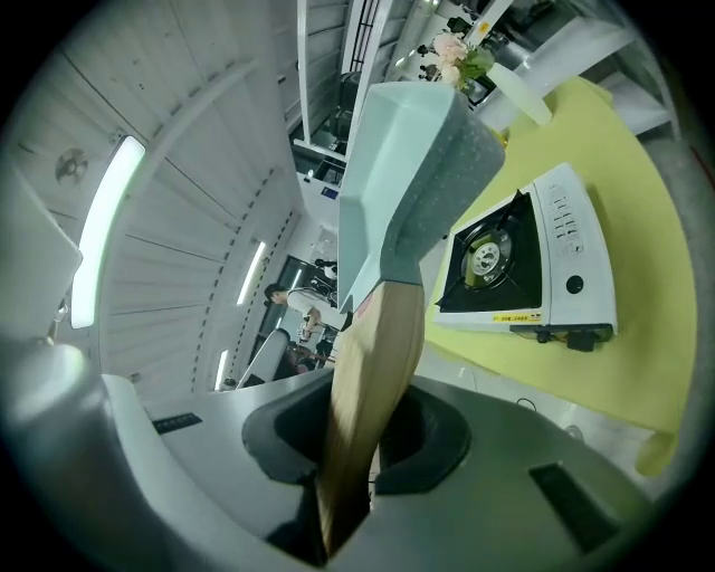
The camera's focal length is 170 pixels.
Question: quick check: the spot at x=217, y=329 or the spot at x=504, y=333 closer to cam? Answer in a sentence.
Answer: The nearer one is the spot at x=504, y=333.

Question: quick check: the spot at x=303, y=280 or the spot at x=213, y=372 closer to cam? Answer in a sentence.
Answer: The nearer one is the spot at x=213, y=372.

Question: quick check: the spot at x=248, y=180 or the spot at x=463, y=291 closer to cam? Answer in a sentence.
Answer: The nearer one is the spot at x=463, y=291.

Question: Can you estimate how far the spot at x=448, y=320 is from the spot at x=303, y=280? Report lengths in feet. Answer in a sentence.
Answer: That's roughly 14.8 ft.

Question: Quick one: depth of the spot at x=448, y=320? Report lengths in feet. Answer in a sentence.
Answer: It's about 1.1 ft away.

